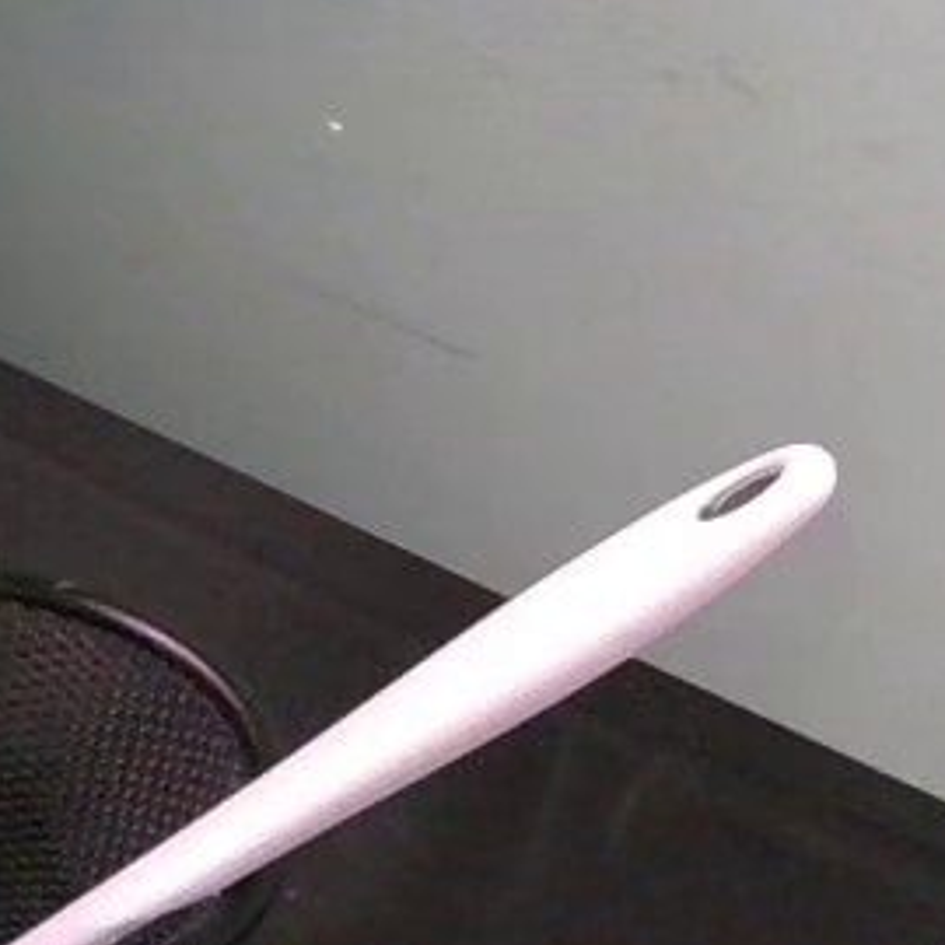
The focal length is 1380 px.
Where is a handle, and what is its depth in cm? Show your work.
Pixel: (600, 607)
Edges: (363, 705), (412, 782)
Size in the image = sqrt((412 - 363)**2 + (782 - 705)**2) = 91 px
Real size ~ 1.0 cm
Depth = focal length * real size / size in the image = 1380 * 1.0 / 91 = 15.2 cm
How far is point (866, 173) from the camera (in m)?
0.659
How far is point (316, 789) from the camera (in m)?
0.152
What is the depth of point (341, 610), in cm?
41.3
